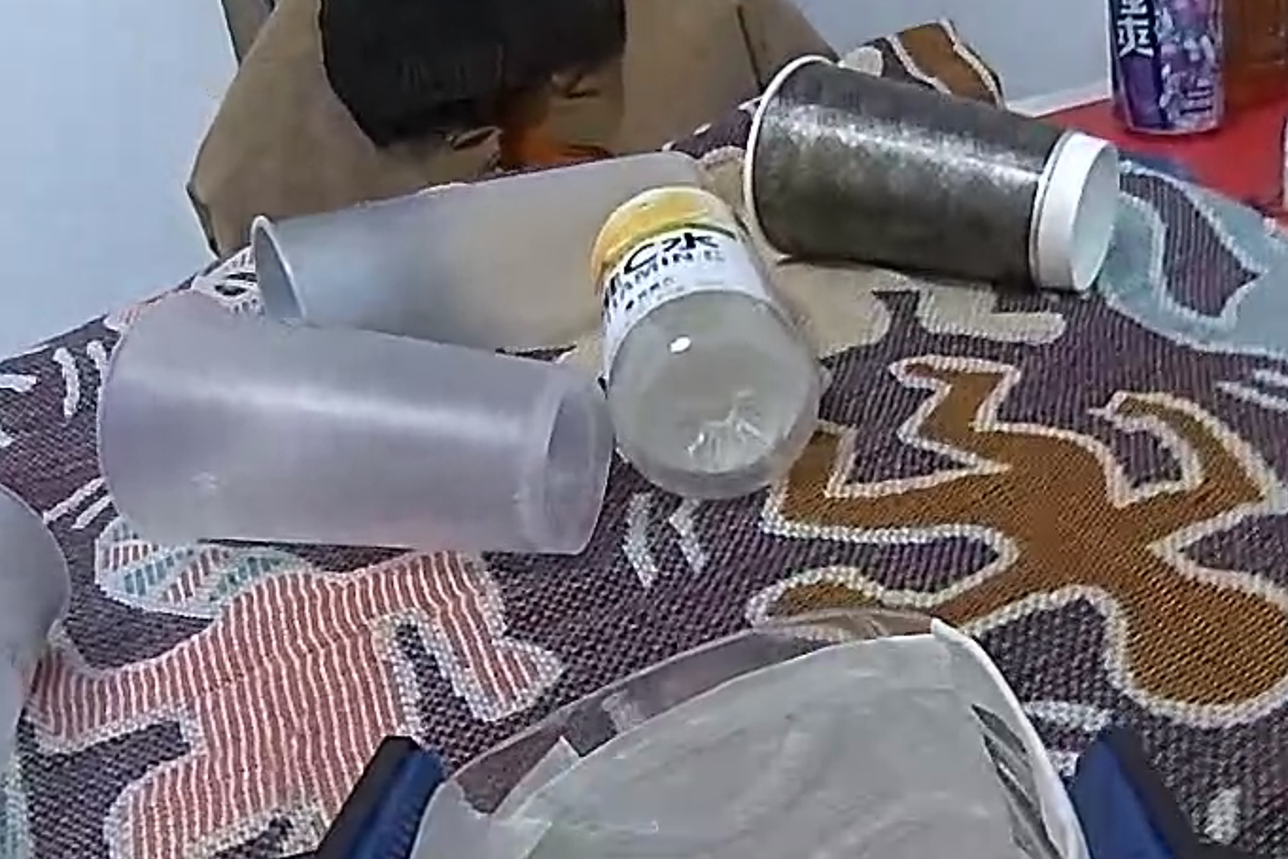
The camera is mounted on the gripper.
Q1. Does the frosted plastic cup at <243, 426> stretch wider than 0.1 m?
A1. no

